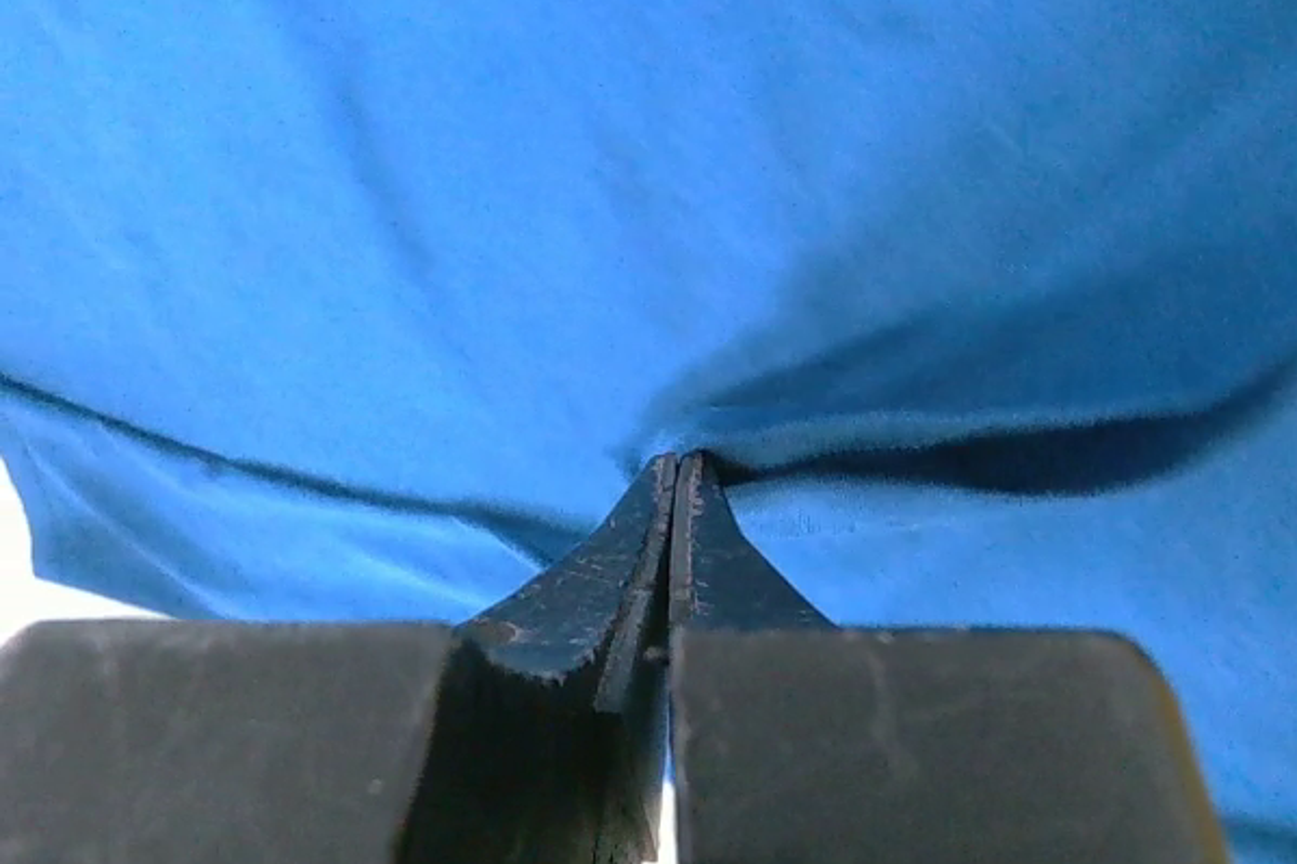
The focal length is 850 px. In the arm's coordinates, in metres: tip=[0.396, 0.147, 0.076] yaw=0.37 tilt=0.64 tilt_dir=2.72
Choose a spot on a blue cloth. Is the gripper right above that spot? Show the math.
Blue cloth: at (940, 191)
Going straight down, the gripper lands at: (810, 354)
Error right in the picture ~ 0.025 m
Error up in the picture ~ 0.041 m
Picture right, in the arm's axes = (cos(yaw), sin(yaw)) = (cos(0.37), sin(0.37)) = (0.932, 0.362)
Picture up, in the arm's axes = (-sin(yaw), cos(yaw)) = (-0.362, 0.932)
Move = error right * picture right + error up * picture up = 0.025 * (0.932, 0.362) + 0.041 * (-0.362, 0.932) = (0.008, 0.047) m
Goal = tip + move = (0.396, 0.147) + (0.008, 0.047) = (0.404, 0.194) m
Length of the move = sqrt(0.008**2 + 0.047**2) = 0.048 m
Lined up (within 0.02 m)? 0.048 >= 0.02, so no
